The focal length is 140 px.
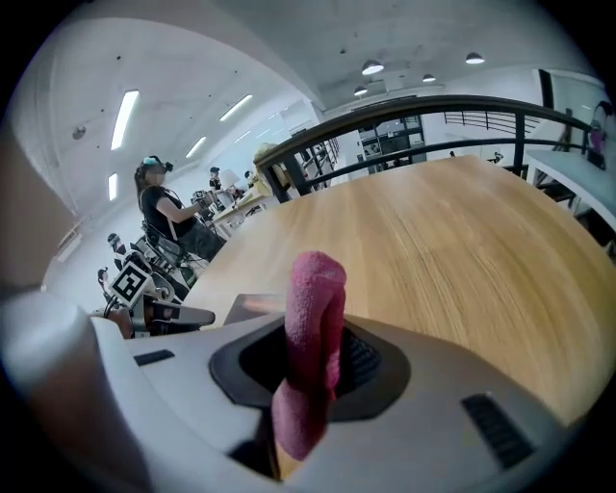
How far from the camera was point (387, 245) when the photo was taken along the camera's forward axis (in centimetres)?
26.0

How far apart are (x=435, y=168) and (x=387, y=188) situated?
23.5 centimetres

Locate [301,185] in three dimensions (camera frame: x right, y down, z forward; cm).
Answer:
(-6.2, -29.5, 77.8)

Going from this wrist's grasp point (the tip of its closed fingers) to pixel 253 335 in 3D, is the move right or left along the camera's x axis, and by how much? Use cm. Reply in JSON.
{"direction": "left", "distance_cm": 2.4}

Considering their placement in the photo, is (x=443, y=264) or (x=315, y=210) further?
(x=315, y=210)

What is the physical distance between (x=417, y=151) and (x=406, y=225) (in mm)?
584

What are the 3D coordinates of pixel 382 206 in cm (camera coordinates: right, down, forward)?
(18.7, -8.5, 36.2)

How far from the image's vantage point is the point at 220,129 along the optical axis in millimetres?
3880

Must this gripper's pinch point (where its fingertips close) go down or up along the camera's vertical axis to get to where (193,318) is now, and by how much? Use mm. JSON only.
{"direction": "down", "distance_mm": 83}

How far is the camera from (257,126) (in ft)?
13.362

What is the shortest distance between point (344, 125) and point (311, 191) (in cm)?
38.3

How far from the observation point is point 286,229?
0.481 metres

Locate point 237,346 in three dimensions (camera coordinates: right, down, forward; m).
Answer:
(-0.035, 0.050, 0.053)

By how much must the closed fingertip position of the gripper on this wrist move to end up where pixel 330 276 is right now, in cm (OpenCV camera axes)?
(1.8, -3.0, -2.1)

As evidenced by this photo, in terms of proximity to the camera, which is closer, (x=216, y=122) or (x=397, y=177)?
(x=397, y=177)

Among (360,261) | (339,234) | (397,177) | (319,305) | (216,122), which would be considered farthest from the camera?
(216,122)

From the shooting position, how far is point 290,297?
0.261 feet

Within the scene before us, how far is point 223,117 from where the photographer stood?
3170 mm

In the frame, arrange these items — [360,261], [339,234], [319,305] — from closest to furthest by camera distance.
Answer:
[319,305]
[360,261]
[339,234]

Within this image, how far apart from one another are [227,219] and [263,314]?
1.388 m

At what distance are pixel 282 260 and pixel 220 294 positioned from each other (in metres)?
0.206

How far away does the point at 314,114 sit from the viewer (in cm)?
388.8

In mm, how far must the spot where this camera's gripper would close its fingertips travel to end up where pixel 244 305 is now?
244

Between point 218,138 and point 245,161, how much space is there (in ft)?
4.549

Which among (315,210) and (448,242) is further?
(315,210)

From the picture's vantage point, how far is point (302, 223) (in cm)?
46.4

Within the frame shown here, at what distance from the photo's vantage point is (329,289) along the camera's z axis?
0.264ft
